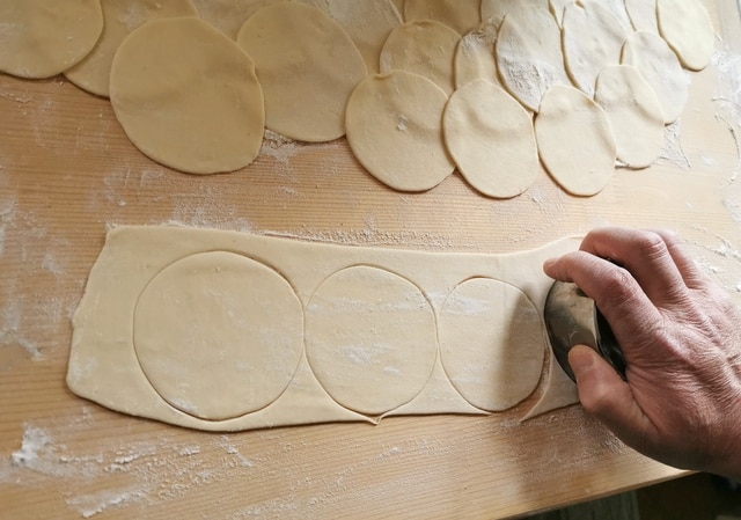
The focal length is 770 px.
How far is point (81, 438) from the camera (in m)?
0.379
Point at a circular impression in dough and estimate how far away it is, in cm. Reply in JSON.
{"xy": [218, 335], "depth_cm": 40.7}
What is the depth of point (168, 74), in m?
0.434
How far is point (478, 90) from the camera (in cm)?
50.7
